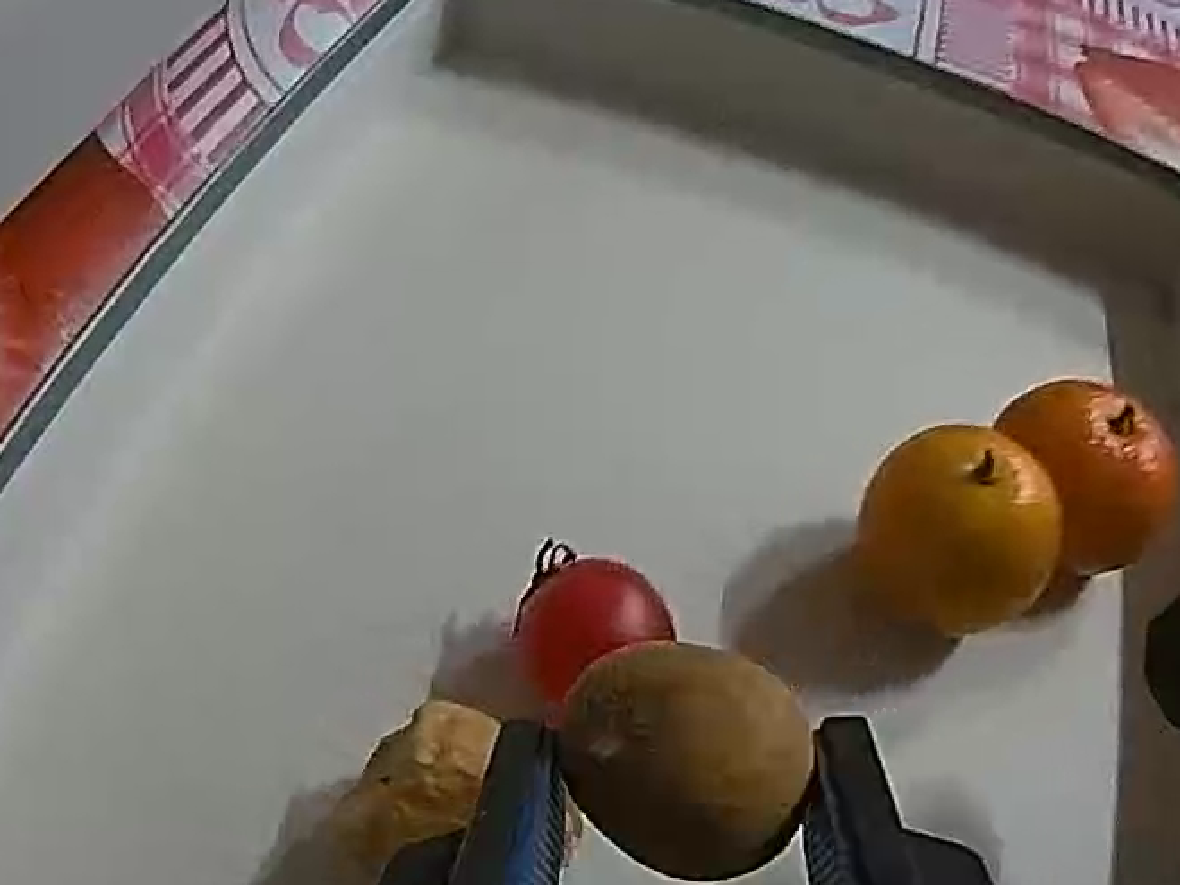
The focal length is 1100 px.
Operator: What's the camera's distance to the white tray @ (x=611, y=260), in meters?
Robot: 0.228
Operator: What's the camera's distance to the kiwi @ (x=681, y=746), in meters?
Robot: 0.105
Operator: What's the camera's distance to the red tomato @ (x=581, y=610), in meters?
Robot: 0.153
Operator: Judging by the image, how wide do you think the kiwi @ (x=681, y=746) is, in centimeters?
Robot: 2.6
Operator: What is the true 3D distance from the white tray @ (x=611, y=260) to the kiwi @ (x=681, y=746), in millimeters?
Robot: 143
